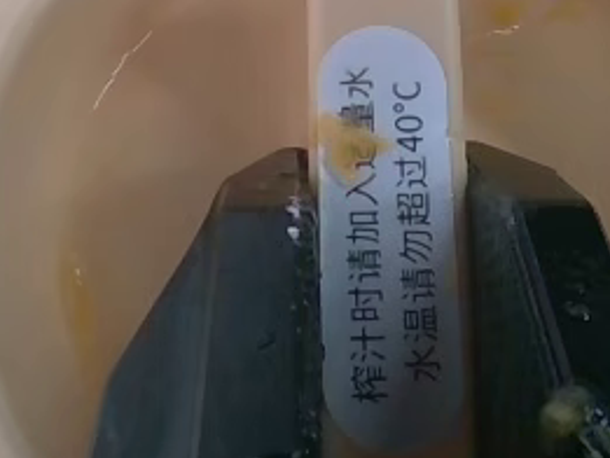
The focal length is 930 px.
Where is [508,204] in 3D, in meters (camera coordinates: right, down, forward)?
(0.018, -0.002, 0.082)

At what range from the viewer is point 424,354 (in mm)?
84

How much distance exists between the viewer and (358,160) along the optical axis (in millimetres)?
91

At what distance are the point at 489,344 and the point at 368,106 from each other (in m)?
0.027

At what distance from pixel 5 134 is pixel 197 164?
0.025 metres

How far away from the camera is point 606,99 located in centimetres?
12.3

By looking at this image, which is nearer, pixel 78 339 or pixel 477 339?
pixel 477 339

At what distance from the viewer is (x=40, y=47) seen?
10.9cm

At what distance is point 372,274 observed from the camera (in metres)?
0.085

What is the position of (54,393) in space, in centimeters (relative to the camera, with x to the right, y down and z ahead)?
(-2.8, 1.8, 10.4)

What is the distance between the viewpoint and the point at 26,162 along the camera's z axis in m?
0.110

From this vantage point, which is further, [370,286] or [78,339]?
[78,339]

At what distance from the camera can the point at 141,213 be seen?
0.120 meters

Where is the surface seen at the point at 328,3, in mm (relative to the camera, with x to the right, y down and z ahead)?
(3, -25, 100)

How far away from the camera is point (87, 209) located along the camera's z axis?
4.63 inches

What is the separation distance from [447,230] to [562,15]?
0.052 m

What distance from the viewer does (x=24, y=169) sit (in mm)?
110

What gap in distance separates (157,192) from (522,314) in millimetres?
60

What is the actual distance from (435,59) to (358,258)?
2.4 centimetres
